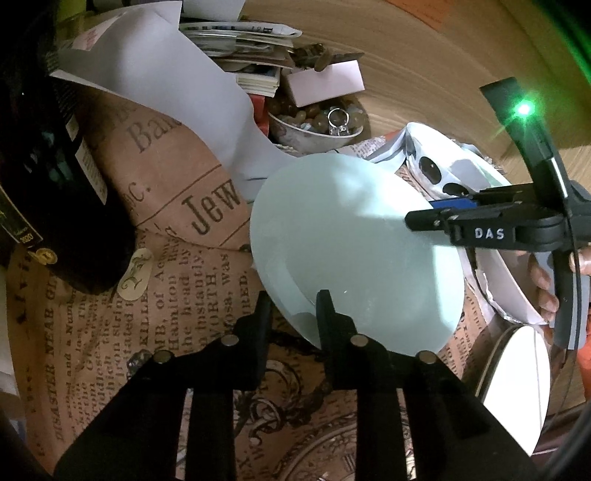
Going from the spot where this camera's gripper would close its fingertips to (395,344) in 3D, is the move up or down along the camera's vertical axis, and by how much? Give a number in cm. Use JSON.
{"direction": "down", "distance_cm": 3.4}

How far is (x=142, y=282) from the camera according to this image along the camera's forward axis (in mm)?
117

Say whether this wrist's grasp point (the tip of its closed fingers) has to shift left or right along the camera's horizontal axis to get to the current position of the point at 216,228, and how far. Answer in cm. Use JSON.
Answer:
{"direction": "left", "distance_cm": 4.8}

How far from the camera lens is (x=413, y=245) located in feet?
0.595

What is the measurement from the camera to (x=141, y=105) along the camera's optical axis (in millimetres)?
84

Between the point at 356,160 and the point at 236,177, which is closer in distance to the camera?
the point at 236,177

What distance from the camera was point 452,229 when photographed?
0.403 ft

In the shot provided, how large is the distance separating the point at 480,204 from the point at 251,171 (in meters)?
0.213

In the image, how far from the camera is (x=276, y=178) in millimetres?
167

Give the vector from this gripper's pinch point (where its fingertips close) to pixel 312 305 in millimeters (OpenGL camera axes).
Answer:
(11, -4, 0)

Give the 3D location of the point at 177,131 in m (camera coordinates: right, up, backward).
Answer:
(-0.064, 0.059, -0.102)

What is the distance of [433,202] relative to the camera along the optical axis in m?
0.203

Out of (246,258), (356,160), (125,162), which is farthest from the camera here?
(356,160)

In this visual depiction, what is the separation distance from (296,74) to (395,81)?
166 mm

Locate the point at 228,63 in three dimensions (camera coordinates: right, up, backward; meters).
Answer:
(-0.046, 0.122, -0.118)

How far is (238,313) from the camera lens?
0.408ft

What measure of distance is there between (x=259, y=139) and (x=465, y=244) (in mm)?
170

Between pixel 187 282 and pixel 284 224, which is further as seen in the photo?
pixel 284 224

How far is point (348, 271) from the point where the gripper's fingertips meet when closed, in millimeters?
48

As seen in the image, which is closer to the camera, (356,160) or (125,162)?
(125,162)

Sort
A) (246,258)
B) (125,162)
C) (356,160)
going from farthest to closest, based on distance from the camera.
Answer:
1. (356,160)
2. (246,258)
3. (125,162)

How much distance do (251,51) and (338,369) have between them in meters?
0.179

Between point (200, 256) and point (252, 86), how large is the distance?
12.6 centimetres

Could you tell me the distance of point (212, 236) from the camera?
0.438ft

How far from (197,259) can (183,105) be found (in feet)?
0.308

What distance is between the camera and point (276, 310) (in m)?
0.132

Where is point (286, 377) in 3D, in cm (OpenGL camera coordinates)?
(-0.5, -7.6, -10.8)
